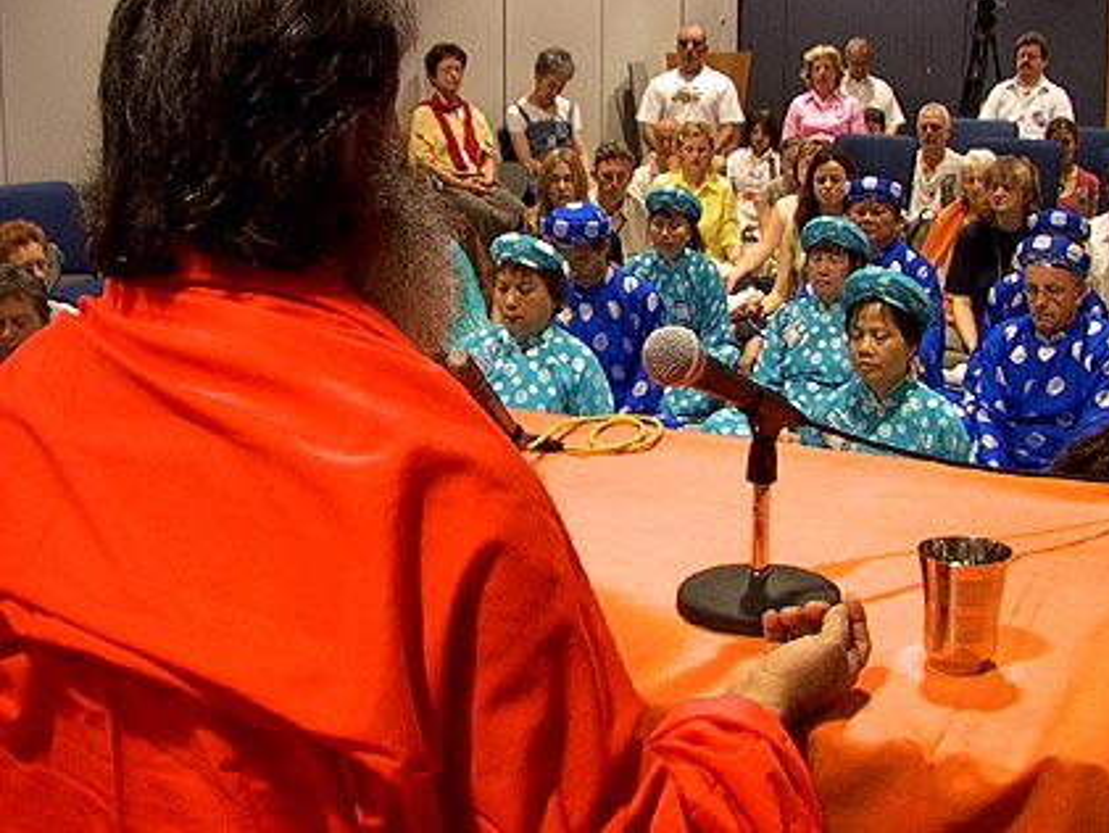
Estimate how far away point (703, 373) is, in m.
1.371
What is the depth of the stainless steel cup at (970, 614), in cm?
137.9
